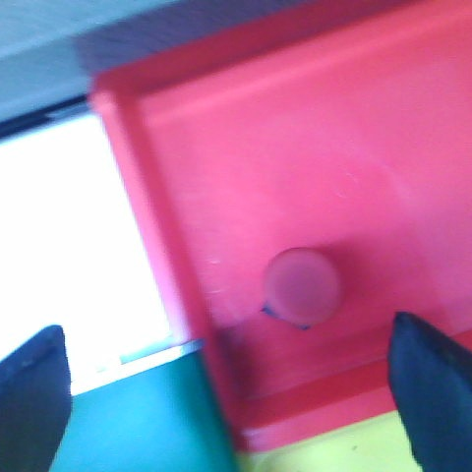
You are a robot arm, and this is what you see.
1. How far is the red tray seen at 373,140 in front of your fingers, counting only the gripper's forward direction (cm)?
Around 22.1 centimeters to go.
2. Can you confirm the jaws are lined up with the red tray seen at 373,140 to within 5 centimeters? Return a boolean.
False
